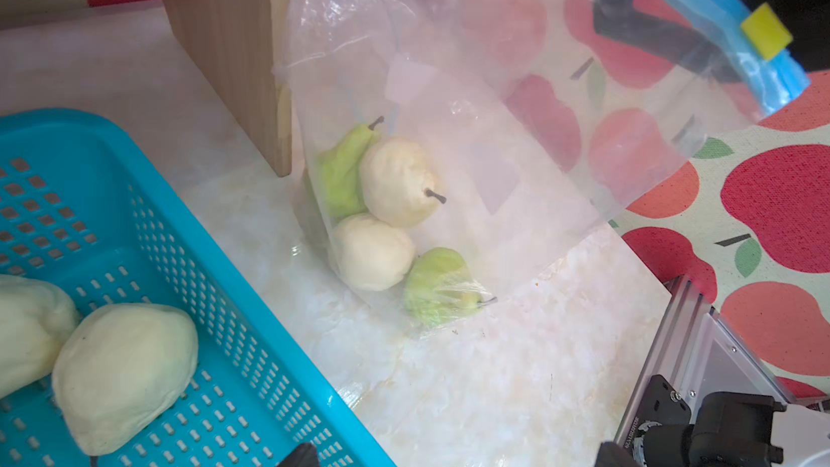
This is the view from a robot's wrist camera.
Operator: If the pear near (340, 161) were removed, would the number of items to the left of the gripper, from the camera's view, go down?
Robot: yes
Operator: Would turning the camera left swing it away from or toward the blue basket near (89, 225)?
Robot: toward
